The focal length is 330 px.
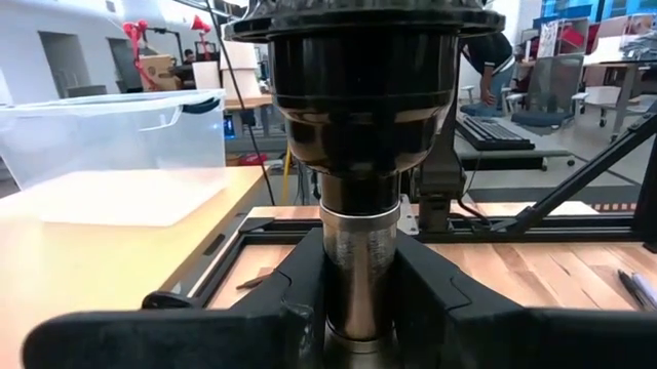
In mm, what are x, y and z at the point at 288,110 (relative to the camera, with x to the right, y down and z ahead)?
(-9, -17, 71)

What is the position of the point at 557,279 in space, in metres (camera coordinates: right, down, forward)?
(0.315, 0.127, 0.458)

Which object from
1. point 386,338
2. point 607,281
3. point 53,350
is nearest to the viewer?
point 53,350

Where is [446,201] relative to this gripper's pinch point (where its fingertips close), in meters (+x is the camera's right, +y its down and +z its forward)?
(0.195, 0.004, 0.483)

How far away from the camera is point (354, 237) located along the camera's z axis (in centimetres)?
7.8

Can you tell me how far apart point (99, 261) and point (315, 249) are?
0.584 metres

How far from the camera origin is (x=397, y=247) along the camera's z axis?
0.290 ft

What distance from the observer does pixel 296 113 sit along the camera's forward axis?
0.232ft

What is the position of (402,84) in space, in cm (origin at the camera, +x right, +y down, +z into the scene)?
(1.3, -2.0, 6.3)

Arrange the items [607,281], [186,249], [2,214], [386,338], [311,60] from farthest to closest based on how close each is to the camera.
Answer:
[2,214] > [186,249] > [607,281] > [386,338] > [311,60]

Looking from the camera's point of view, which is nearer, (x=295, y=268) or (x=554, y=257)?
(x=295, y=268)

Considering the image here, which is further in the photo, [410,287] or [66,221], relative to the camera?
[66,221]

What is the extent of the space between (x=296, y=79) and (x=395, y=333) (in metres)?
0.069

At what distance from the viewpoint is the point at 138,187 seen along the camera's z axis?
0.729 metres

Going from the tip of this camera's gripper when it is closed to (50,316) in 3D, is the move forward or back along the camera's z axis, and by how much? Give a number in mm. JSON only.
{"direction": "forward", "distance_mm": 309}

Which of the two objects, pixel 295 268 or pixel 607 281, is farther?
pixel 607 281

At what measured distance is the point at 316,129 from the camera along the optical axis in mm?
70

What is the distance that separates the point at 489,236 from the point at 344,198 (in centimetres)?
55.9

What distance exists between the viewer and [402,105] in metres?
0.064

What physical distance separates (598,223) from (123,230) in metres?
0.876

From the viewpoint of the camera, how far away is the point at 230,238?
1.936ft

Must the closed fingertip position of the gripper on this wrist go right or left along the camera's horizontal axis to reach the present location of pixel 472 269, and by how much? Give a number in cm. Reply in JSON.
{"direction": "right", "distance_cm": 19.9}

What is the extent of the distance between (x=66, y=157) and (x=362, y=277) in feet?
2.774

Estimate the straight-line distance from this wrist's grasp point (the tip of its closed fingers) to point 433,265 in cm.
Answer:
3.5

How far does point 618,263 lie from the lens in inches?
18.99

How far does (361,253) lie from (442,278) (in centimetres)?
1.9

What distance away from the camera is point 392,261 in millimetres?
86
